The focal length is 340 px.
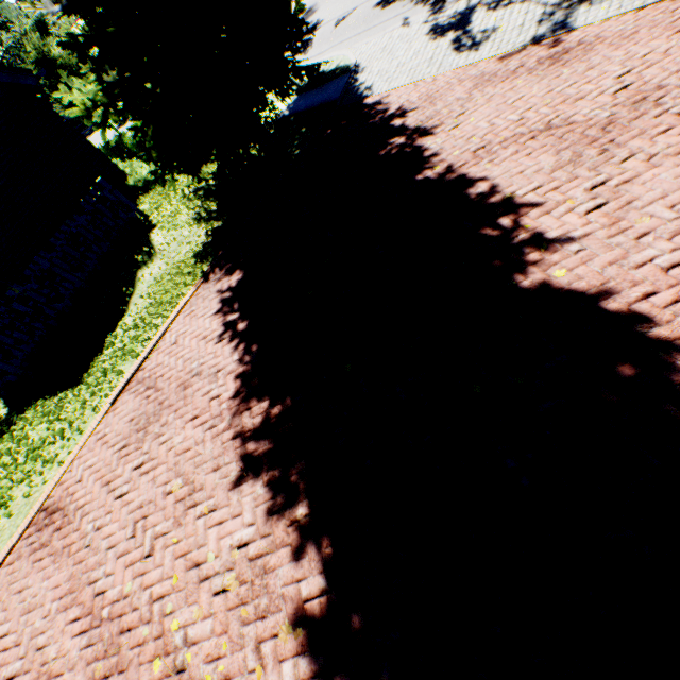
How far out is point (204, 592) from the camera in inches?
140

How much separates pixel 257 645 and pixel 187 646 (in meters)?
0.87

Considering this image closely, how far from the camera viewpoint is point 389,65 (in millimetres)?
9789

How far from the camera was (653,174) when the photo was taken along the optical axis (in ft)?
12.8

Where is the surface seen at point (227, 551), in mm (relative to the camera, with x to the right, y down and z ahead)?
(-1213, 2293, 3678)

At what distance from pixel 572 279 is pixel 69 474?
26.5 feet

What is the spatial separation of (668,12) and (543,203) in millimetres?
4738

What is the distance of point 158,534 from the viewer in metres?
4.24

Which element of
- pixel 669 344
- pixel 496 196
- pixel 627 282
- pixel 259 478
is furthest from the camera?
pixel 496 196

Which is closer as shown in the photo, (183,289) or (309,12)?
(183,289)

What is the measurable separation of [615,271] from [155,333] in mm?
7754

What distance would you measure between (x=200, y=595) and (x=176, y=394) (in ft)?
9.98

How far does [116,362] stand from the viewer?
7344 millimetres

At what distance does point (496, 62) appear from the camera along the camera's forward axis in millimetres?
7332

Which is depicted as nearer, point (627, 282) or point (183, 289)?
point (627, 282)

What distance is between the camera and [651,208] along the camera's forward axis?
368 centimetres

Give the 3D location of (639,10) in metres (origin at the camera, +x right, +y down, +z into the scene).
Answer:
(5.32, -5.87, 6.05)

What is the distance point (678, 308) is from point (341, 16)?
17.8 meters

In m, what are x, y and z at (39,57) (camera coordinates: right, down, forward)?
(-16.08, -15.12, 18.22)

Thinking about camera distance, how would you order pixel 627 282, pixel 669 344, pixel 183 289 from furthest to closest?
pixel 183 289 > pixel 627 282 > pixel 669 344

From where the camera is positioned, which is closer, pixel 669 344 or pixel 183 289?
pixel 669 344

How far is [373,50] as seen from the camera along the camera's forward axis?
10.9 metres

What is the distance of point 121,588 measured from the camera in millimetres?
4098
